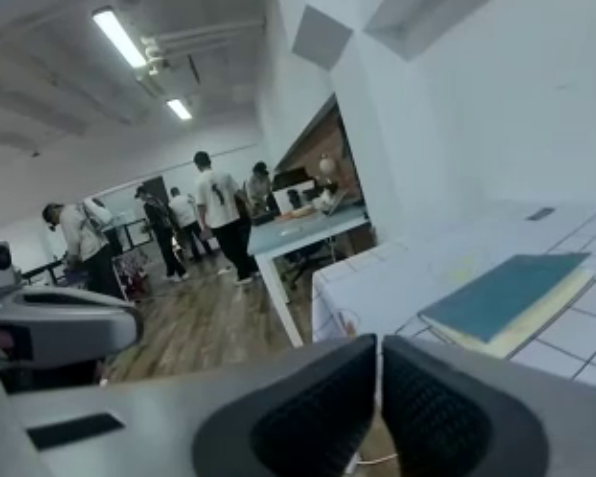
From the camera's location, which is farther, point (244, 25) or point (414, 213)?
point (244, 25)

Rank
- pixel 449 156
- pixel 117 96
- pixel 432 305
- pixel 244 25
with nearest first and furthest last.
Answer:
1. pixel 432 305
2. pixel 449 156
3. pixel 244 25
4. pixel 117 96

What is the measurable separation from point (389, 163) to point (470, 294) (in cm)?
72.2

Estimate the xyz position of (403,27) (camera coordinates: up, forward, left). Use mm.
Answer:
(783, 850, -354)

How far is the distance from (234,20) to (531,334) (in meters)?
4.130

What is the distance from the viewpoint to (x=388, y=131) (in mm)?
940

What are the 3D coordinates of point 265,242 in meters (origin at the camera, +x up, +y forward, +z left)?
(-0.021, 1.540, 0.168)

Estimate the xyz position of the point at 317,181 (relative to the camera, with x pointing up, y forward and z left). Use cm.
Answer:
(49.7, 251.1, -15.6)

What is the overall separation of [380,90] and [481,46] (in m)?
0.403

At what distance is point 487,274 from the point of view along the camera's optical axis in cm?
37.4

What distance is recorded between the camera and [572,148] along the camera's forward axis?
0.435m

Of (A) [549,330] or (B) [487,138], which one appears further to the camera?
(B) [487,138]

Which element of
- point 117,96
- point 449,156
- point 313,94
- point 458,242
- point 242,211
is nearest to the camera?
point 458,242

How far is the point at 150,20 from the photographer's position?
2.720 metres

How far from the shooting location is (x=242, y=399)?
6.9cm

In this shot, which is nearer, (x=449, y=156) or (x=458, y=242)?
(x=458, y=242)

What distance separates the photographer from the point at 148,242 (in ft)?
18.599

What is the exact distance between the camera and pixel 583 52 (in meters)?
0.318

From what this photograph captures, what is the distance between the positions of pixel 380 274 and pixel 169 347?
2.583 meters

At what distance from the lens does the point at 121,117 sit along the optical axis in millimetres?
5494

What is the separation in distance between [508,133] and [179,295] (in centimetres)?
439.0

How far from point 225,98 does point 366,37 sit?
5.270m

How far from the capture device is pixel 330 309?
608 millimetres
